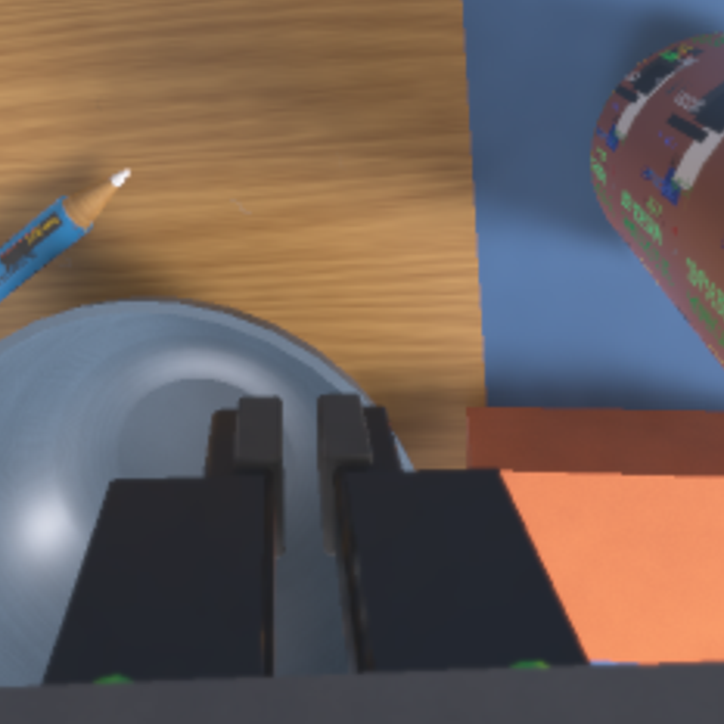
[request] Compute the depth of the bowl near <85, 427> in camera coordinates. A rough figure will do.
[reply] 28 centimeters
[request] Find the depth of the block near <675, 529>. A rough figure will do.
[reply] 25 centimeters
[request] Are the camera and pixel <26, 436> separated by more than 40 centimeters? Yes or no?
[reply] no
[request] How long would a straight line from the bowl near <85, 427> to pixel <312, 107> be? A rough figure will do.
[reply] 13 centimeters
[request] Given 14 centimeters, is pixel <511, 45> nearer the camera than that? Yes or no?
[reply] no
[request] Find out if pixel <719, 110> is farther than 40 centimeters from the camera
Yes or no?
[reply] no
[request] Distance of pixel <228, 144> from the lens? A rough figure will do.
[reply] 25 centimeters
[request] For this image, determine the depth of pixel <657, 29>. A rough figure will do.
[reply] 23 centimeters
